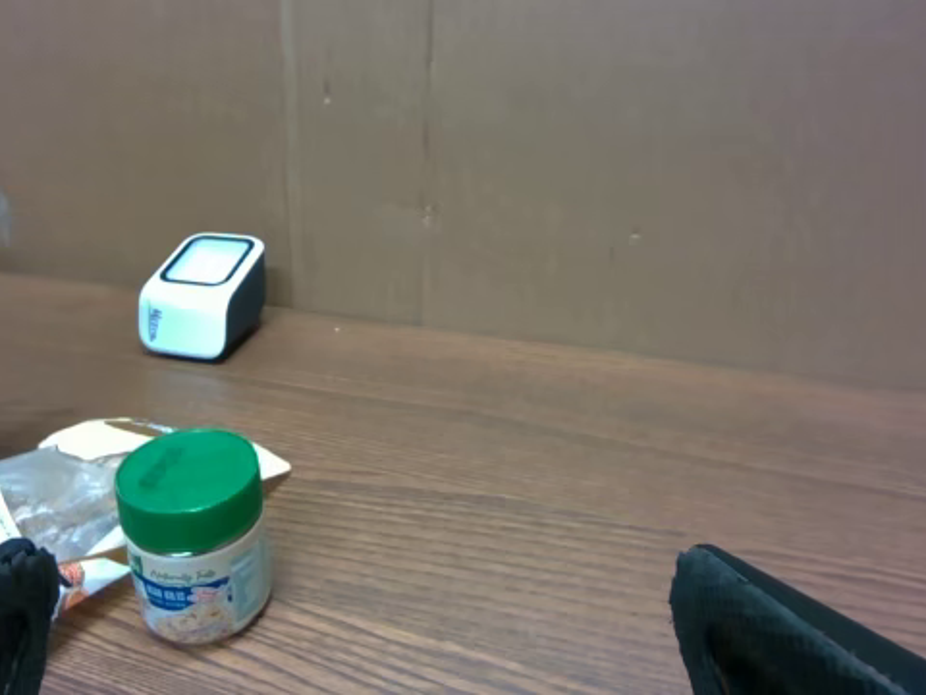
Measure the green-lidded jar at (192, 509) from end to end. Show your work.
Physical size ≈ 10.2 cm
Edge pixels: (179, 431), (214, 640)
Size in the image = √((214 - 179)² + (640 - 431)²) = 212 px
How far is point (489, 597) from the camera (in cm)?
33.1
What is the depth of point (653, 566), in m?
0.350
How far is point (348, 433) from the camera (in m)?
0.473
